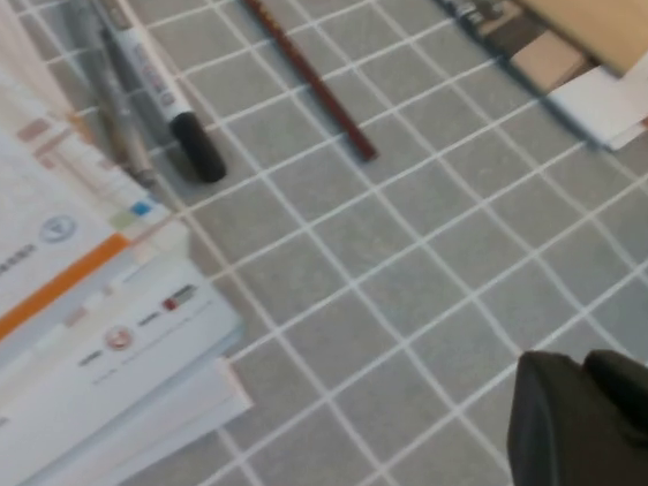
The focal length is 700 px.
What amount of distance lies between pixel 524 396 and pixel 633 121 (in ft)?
1.186

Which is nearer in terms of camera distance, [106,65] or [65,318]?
[65,318]

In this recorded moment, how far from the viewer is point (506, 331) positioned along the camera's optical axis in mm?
344

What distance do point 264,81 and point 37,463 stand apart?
0.231 m

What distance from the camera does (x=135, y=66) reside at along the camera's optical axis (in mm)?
366

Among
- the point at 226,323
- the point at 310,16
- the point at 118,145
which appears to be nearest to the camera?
the point at 226,323

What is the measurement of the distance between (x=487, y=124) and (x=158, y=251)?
0.712ft

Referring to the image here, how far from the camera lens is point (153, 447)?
0.281 m

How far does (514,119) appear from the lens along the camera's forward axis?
16.31 inches

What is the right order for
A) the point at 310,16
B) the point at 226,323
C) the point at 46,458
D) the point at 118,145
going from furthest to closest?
the point at 310,16, the point at 118,145, the point at 226,323, the point at 46,458

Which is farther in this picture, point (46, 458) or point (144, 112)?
point (144, 112)

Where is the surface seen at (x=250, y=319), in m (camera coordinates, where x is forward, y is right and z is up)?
(0.322, -0.034, -0.036)

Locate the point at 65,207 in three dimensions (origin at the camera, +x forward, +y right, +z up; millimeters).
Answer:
(272, -101, 14)

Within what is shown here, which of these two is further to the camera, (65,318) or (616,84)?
(616,84)

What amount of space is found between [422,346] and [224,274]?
0.328ft

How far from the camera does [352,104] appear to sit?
1.301 feet

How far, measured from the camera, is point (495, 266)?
1.186ft

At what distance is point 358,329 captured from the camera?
32.9 cm

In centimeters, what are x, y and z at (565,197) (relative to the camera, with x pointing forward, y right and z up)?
(39.3, 13.3, 2.5)

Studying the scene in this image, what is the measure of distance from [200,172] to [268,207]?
38 millimetres

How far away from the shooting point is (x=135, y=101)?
1.211ft

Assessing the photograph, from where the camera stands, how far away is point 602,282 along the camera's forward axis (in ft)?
1.210

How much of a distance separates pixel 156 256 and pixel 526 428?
199 millimetres
